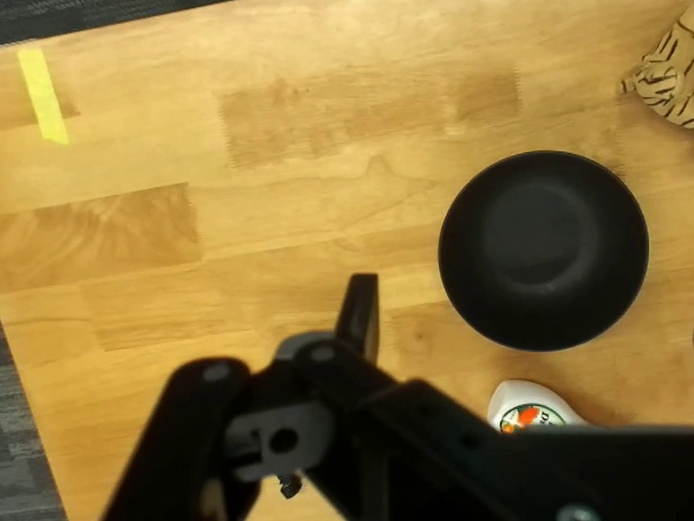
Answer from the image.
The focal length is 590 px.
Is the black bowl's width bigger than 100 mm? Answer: Yes
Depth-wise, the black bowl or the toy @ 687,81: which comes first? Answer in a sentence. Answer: The closer one is the toy.
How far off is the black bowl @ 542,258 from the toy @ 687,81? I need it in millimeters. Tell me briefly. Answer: Roughly 193 mm in a straight line.
